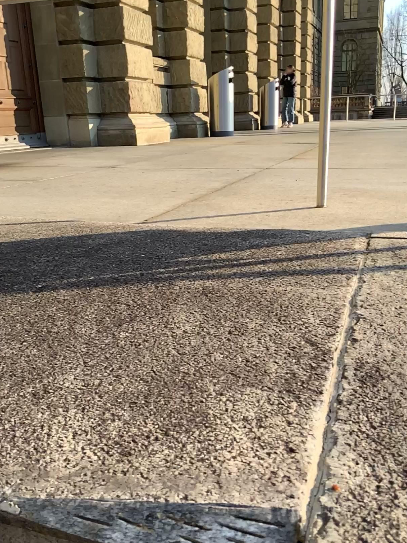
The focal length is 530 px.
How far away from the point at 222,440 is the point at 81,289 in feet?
2.14

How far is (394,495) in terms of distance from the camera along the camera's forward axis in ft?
1.80

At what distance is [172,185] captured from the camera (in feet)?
11.3

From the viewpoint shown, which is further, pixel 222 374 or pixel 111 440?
pixel 222 374

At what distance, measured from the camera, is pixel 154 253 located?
4.93 ft

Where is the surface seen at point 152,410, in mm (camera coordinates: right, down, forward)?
(-69, 187, 719)

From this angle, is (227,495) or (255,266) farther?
(255,266)

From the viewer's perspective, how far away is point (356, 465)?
60 cm

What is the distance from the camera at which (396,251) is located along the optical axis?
4.81 ft

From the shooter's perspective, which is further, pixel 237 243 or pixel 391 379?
pixel 237 243

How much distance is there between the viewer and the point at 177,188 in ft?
10.8

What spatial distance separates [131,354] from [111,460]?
0.26 meters

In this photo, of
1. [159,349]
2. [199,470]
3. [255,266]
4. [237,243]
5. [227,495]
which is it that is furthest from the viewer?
[237,243]

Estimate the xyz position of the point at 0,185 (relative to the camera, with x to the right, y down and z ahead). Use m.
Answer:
(-1.30, -0.55, 3.47)

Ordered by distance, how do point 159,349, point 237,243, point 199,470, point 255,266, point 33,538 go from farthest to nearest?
point 237,243
point 255,266
point 159,349
point 33,538
point 199,470

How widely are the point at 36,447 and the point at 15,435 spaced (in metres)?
0.04

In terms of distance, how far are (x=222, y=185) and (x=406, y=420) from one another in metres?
2.80

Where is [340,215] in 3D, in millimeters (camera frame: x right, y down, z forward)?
(540, -218, 2094)

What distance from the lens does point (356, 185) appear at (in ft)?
9.86

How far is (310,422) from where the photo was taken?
68 cm

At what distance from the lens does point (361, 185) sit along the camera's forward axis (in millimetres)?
2994

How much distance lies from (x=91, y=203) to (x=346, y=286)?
5.82ft

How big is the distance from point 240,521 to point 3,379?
0.45 metres
